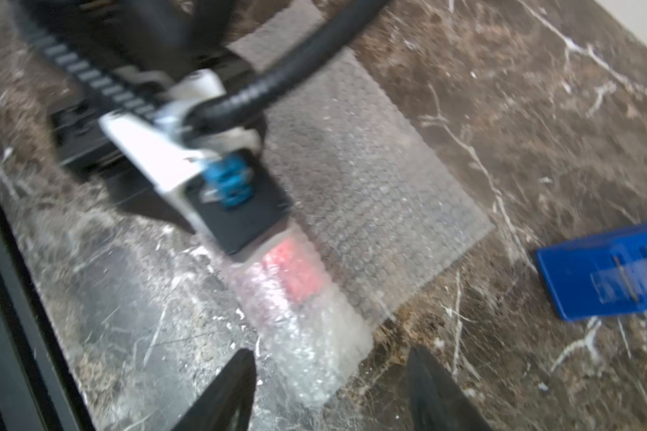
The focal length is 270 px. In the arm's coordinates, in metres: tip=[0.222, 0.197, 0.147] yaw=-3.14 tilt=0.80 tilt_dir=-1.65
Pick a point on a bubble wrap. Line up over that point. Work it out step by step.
Bubble wrap: pixel (390, 219)
Spot straight below the gripper: (317, 330)
Error right in the picture ≈ 0.066 m
Error up in the picture ≈ 0.091 m
Picture right, in the arm's axes = (cos(yaw), sin(yaw)) = (cos(-3.14), sin(-3.14)) = (-1.000, -0.002)
Picture up, in the arm's axes = (-sin(yaw), cos(yaw)) = (0.002, -1.000)
Move = error right * picture right + error up * picture up = 0.066 * (-1.000, -0.002) + 0.091 * (0.002, -1.000) = (-0.066, -0.091) m
Goal = tip + move = (0.222, 0.197) + (-0.066, -0.091) = (0.156, 0.106) m
Distance to move = sqrt((-0.066)^2 + (-0.091)^2) = 0.112 m
Lined up before moving (within 0.02 m)? 0.112 >= 0.02, so no
